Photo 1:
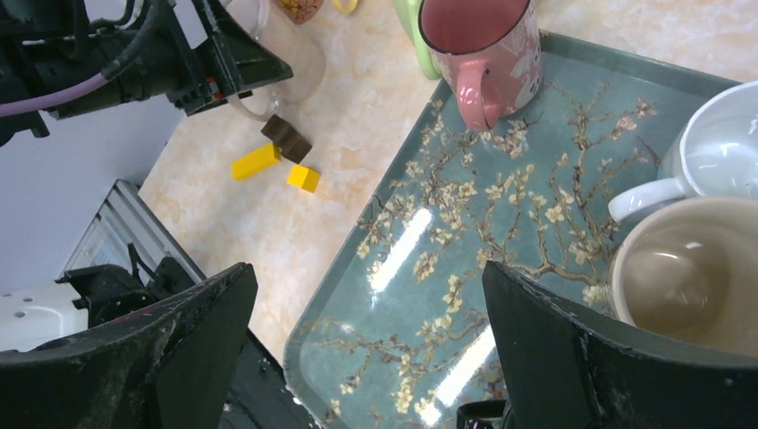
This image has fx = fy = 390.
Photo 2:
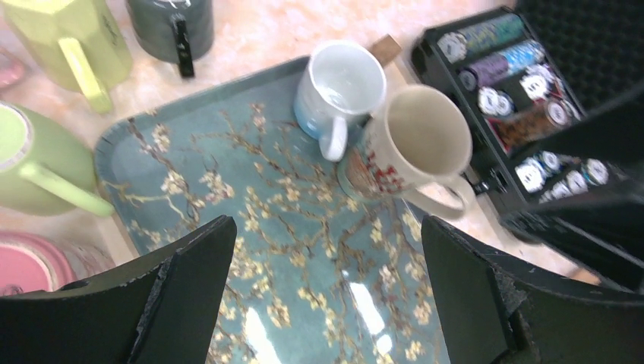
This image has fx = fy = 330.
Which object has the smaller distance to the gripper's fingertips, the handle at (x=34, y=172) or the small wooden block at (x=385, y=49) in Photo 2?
the handle
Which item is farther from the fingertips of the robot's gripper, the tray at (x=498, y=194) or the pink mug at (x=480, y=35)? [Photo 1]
the pink mug
